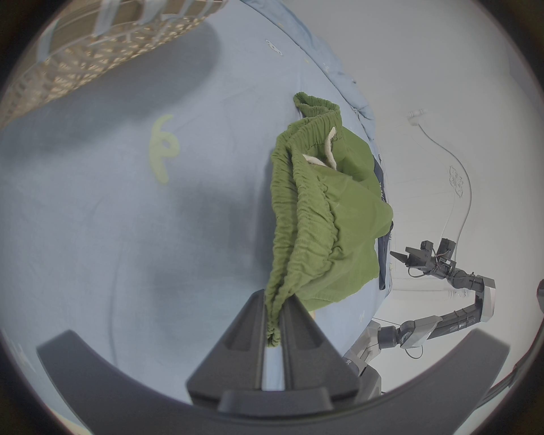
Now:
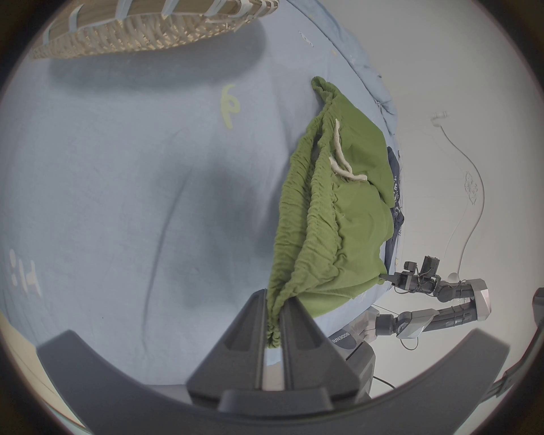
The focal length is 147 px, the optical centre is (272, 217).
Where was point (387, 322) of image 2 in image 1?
[389, 334]
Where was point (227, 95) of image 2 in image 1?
[160, 133]
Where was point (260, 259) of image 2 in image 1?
hidden
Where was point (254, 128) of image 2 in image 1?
[201, 174]
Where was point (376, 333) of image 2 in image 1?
[380, 347]
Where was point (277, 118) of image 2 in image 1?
[235, 151]
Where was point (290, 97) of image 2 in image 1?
[253, 118]
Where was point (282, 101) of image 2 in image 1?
[241, 126]
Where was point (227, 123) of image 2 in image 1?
[160, 175]
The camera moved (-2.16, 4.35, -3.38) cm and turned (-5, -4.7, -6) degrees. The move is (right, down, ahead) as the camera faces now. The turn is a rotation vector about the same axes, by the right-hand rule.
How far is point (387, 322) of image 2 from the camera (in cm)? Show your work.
Match in image 1: (389, 334)
Lens distortion: too large to triangulate
Depth ≈ 37.5 cm
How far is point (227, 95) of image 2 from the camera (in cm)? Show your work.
Match in image 1: (160, 133)
Lens distortion: too large to triangulate
Depth ≈ 11.2 cm
